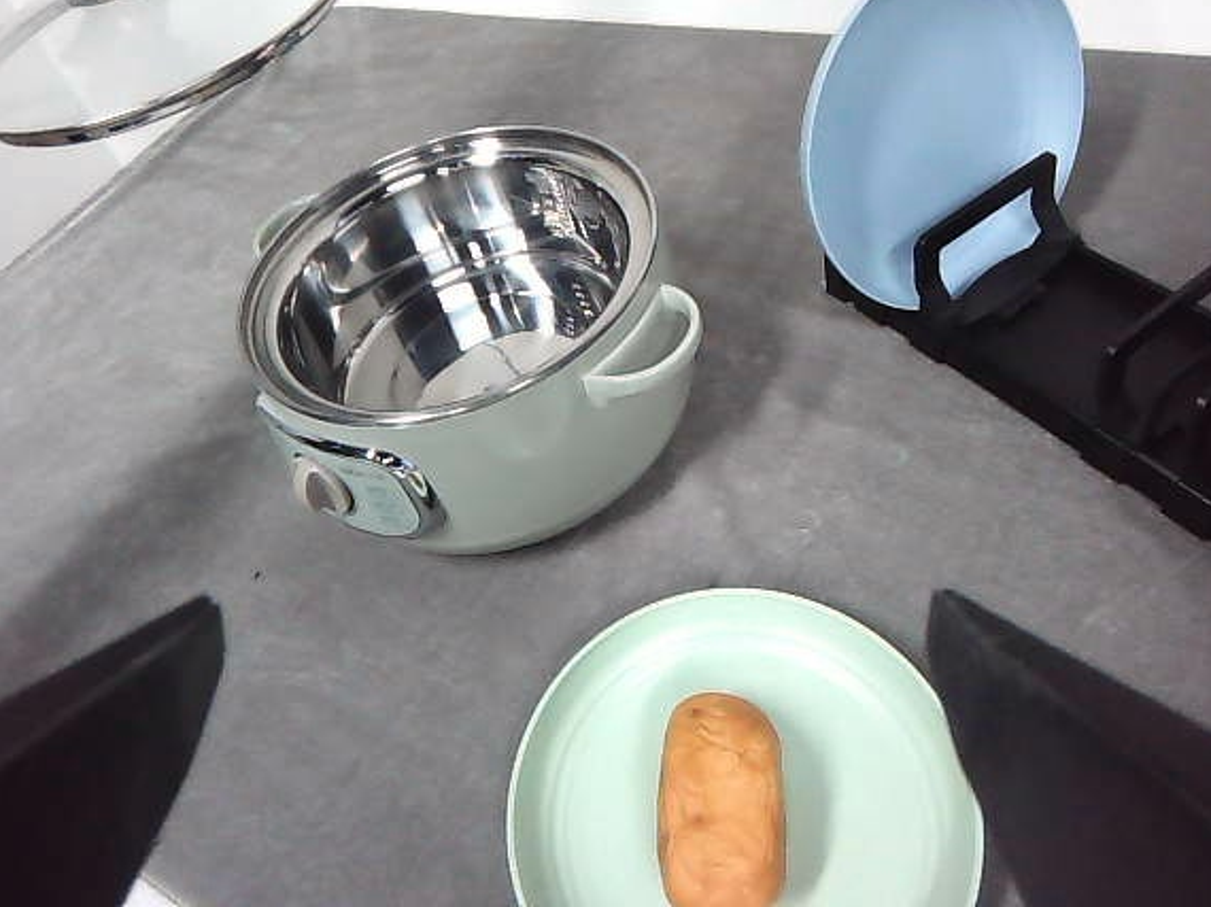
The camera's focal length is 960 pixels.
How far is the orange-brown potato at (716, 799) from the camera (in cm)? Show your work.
Real size ≈ 4.9 cm
Edges: (659, 799), (782, 799)
Size in pixels = 782 − 659 = 123 px
Distance from the camera = focal length × real size ÷ size in pixels = 960 × 4.9 ÷ 123 = 38.2 cm
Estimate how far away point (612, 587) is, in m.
0.523
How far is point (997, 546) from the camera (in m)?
0.487
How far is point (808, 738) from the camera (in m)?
0.441
